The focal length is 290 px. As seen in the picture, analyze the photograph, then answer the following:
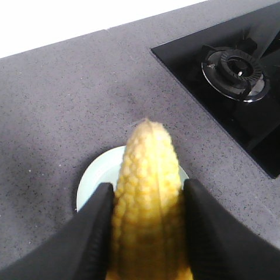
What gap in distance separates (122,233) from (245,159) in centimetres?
53.2

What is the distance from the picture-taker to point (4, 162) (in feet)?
1.535

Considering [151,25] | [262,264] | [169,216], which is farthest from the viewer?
[151,25]

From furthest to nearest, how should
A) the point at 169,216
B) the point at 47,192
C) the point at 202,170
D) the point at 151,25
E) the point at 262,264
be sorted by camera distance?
the point at 151,25 > the point at 202,170 > the point at 47,192 > the point at 169,216 > the point at 262,264

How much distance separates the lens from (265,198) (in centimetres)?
53.4

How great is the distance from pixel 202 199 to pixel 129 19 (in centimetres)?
71.3

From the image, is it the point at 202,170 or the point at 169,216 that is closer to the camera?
the point at 169,216

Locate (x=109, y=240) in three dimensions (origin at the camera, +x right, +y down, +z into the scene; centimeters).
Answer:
(-0.8, 2.6, 7.7)

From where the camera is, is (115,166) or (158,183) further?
(115,166)

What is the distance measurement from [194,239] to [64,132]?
18.49 inches

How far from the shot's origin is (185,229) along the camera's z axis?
0.081 m

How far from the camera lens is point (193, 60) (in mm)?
694

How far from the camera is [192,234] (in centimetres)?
7.8

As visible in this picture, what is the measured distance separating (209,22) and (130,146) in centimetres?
80.3

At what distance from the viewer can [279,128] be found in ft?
2.056

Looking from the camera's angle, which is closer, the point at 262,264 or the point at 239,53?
the point at 262,264

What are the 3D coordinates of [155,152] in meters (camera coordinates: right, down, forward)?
(0.006, 0.005, 0.105)

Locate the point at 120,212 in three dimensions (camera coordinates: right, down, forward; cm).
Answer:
(-0.6, 2.4, 9.7)

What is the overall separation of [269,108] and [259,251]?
0.649m

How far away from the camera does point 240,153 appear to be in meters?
0.574

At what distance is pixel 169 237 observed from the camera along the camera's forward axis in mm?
77

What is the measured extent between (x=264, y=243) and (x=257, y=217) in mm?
482

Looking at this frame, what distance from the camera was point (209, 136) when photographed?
0.580 meters
